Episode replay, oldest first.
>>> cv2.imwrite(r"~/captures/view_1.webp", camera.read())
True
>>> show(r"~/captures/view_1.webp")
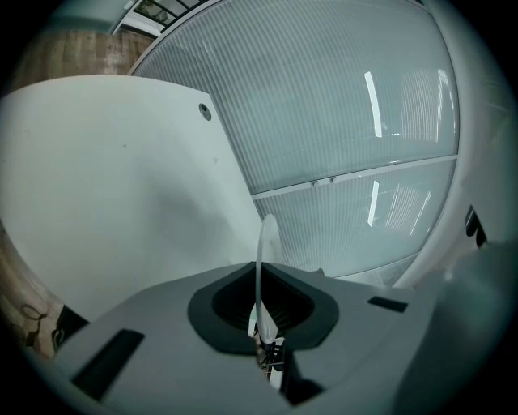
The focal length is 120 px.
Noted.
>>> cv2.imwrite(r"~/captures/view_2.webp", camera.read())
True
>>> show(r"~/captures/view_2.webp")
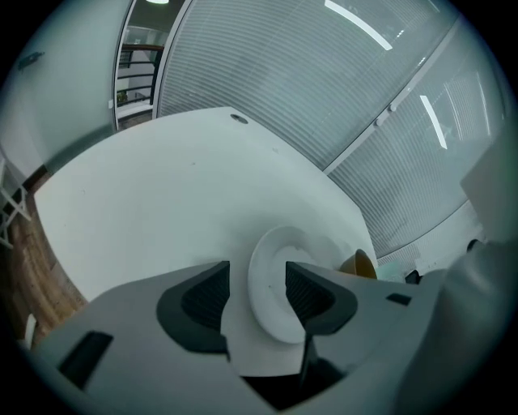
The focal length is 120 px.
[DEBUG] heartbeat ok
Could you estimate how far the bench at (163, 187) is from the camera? Roughly 12.7 centimeters from the viewpoint.
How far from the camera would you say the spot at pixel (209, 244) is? The camera is 12.3 centimeters from the spot at pixel (209, 244).
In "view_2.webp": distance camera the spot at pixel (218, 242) It's roughly 13.0 centimeters from the lens.
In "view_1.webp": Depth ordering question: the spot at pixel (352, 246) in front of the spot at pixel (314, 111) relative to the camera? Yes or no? no
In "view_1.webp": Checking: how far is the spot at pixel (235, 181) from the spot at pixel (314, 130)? Roughly 41.9 centimeters in a straight line.
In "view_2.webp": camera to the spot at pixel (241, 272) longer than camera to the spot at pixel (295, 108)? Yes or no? no
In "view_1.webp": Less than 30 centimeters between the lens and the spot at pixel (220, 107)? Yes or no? no
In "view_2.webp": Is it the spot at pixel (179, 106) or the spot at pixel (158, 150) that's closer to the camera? That would be the spot at pixel (158, 150).
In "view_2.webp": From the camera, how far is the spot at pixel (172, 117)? Estimated at 20.8 centimeters.
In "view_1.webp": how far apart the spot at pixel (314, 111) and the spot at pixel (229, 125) About 38.6 centimeters.
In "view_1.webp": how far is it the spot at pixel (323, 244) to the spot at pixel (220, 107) 107.1 centimeters
